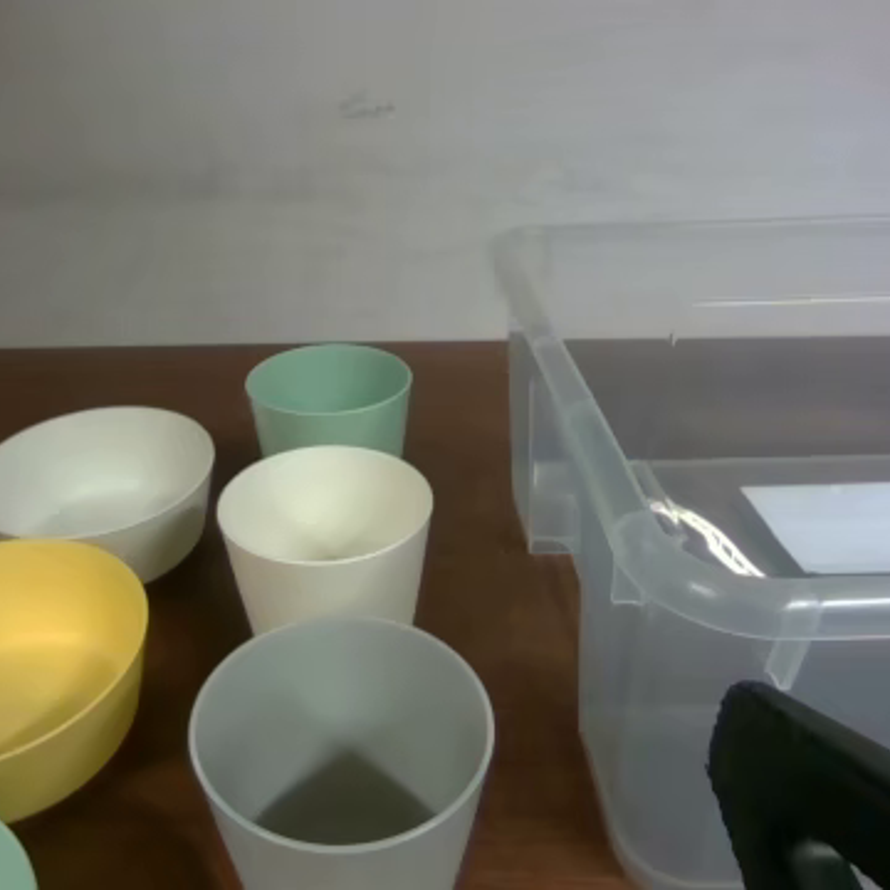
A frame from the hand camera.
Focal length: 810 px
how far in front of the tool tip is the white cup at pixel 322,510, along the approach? 0.215m.
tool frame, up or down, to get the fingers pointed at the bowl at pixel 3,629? Down.
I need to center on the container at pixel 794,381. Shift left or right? Right.
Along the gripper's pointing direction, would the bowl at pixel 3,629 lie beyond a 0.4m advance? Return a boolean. False
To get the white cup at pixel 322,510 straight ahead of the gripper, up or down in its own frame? Down.
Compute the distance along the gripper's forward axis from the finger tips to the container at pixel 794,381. 0.322m.
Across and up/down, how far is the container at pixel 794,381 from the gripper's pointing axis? 0.239m to the right and 0.082m down.
